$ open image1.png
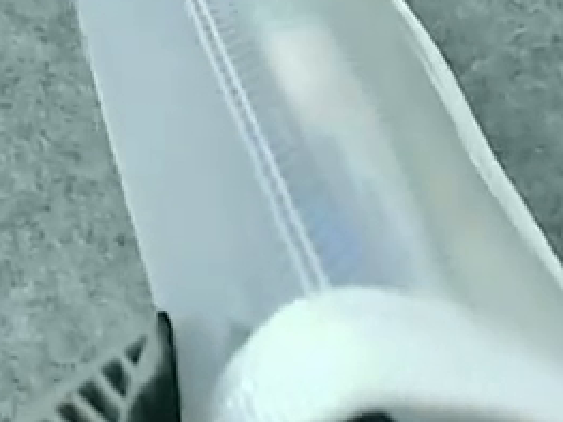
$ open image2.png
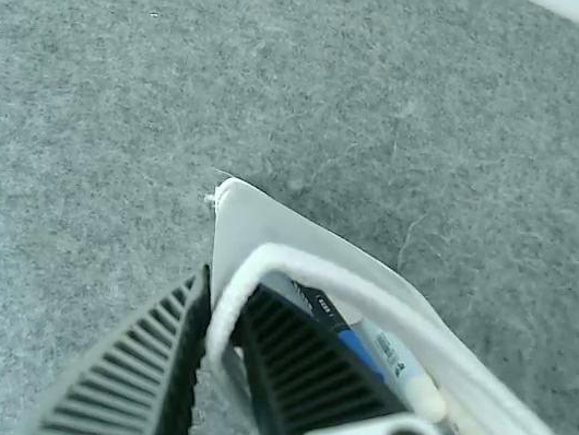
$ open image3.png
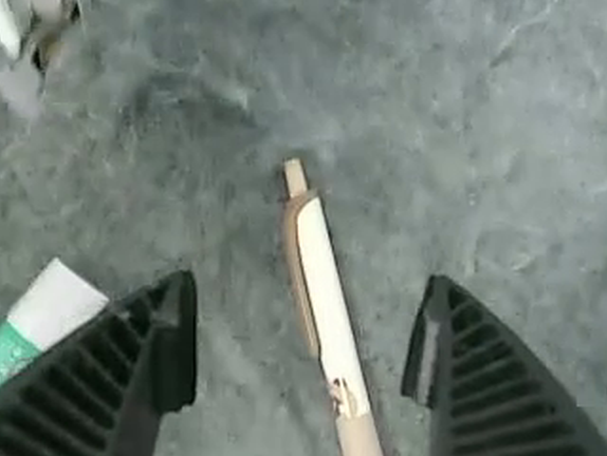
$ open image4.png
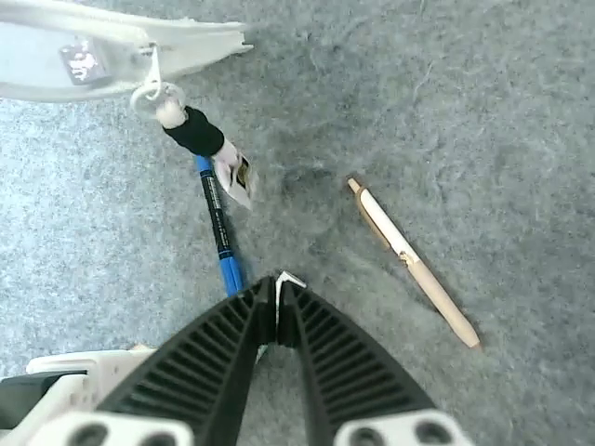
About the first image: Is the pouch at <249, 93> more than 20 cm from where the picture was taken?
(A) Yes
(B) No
B
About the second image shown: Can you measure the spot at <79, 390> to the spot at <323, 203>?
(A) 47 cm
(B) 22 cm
B
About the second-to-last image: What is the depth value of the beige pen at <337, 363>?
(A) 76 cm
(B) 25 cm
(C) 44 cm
B
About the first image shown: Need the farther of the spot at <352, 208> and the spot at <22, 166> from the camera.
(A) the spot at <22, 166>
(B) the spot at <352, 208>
A
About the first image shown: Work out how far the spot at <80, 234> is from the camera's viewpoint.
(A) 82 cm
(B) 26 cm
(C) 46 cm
B
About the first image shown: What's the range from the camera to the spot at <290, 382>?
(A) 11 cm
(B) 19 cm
A
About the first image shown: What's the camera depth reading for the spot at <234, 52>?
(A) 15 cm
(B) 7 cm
A
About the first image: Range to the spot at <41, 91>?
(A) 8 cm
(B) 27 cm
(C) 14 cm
B
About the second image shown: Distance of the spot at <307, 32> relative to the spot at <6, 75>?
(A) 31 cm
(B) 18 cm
B
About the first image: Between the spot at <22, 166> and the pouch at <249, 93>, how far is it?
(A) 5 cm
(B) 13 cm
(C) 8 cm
B
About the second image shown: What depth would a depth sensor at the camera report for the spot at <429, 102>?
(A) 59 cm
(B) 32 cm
B
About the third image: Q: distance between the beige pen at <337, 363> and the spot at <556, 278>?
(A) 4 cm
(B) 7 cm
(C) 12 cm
B
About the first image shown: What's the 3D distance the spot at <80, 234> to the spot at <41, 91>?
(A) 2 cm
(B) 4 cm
B
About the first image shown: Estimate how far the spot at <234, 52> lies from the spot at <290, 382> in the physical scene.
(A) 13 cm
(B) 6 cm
B
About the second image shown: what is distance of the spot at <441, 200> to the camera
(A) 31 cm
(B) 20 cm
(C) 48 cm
A
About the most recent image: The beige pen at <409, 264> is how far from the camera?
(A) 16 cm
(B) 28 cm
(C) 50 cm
B
